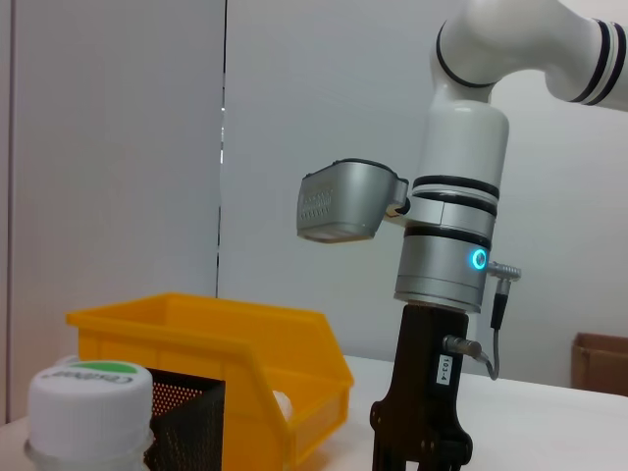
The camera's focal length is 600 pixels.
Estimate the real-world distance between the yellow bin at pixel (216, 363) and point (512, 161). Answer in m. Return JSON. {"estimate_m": 0.644}
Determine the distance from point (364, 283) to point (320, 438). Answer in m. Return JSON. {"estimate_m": 0.414}
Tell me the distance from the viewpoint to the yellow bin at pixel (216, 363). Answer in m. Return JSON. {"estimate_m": 0.454}
